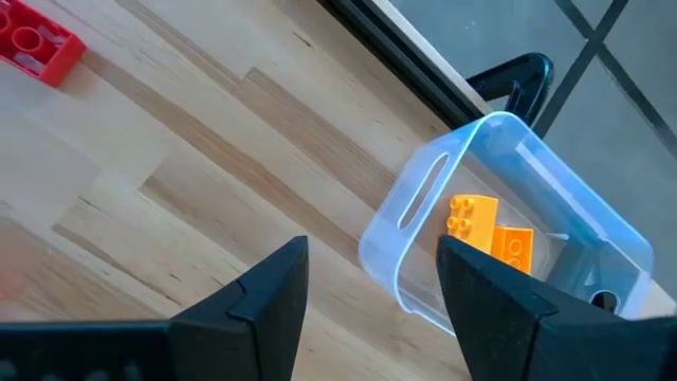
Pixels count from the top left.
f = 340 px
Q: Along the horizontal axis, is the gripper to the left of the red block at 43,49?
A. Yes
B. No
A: B.
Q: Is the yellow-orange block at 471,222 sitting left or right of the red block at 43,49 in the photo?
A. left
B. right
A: B.
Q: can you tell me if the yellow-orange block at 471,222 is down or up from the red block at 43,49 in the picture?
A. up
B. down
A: B.
